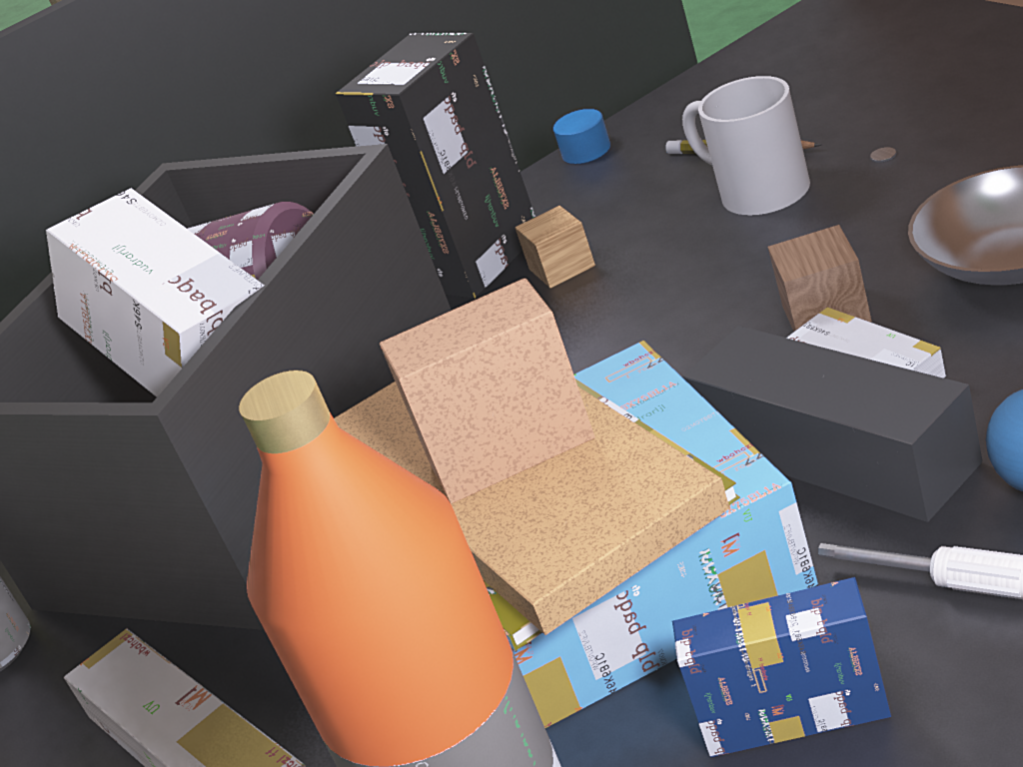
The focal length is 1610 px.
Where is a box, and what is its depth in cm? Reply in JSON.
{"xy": [446, 153], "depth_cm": 119.8}
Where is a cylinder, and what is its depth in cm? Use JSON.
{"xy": [581, 136], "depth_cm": 136.4}
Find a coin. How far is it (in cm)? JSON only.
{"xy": [883, 155], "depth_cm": 123.2}
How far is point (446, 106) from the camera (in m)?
1.191
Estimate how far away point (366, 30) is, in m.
1.606
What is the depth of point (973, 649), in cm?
80.9
